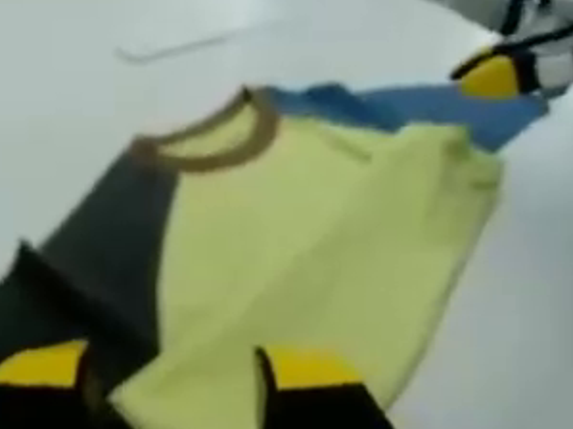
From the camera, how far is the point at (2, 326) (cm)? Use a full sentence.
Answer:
The distance between the lens and the point at (2, 326) is 17.5 cm.
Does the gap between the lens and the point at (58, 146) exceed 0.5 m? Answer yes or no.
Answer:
No
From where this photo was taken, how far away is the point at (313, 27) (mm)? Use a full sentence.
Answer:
From the viewpoint of this photo, the point at (313, 27) is 556 mm away.
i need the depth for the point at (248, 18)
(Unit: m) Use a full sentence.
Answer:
The camera is separated from the point at (248, 18) by 0.553 m.
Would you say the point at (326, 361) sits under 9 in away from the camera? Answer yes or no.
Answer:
Yes
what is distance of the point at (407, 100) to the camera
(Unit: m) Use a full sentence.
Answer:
The camera is separated from the point at (407, 100) by 0.429 m.
